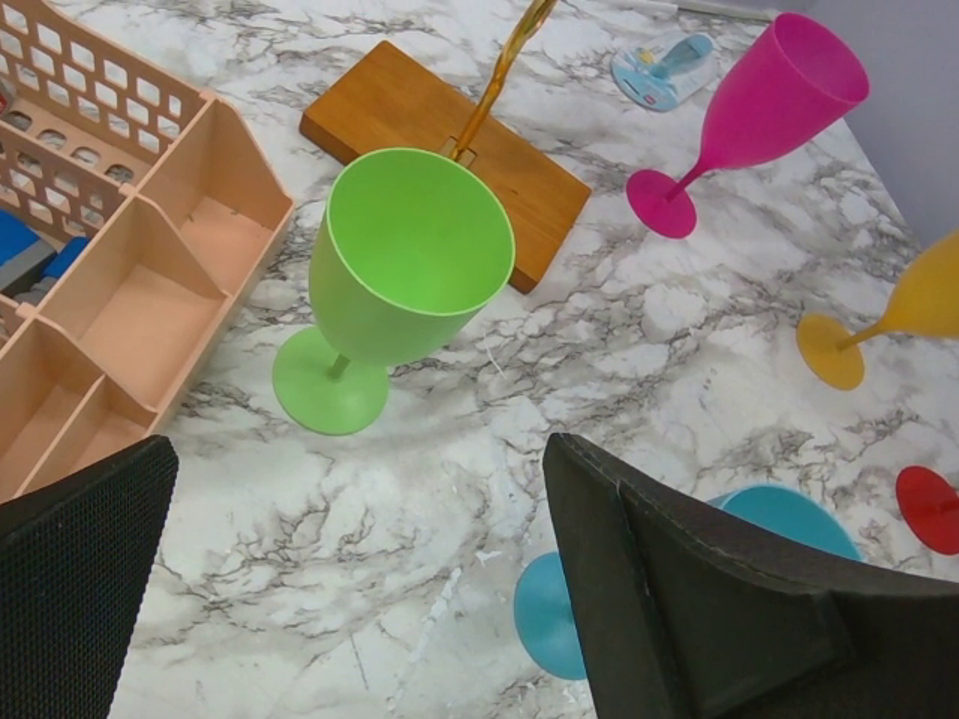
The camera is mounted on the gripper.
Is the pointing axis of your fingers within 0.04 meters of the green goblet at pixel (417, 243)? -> No.
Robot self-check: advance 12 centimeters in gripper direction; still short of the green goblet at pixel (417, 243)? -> Yes.
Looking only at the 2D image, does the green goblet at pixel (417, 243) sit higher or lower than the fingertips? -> Higher.
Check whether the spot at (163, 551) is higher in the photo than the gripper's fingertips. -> No.
